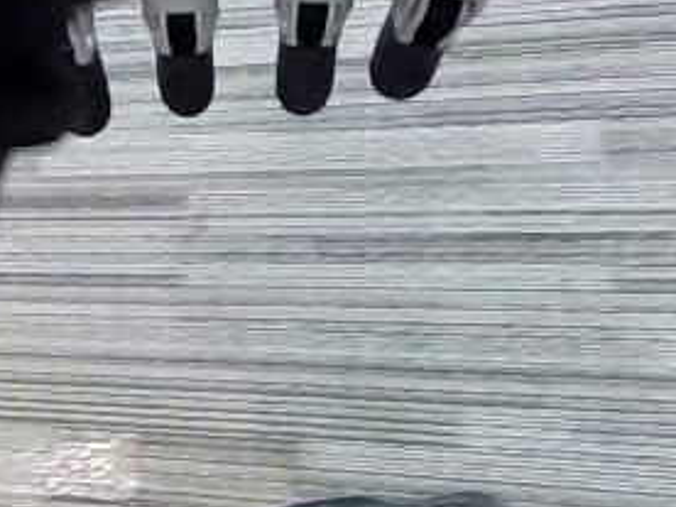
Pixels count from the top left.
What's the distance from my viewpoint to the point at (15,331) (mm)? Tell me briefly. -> Close to 586 millimetres.
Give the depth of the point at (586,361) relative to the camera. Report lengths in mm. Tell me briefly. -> Depth: 569 millimetres.
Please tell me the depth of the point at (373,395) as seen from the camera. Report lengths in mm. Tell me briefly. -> Estimated at 565 millimetres.
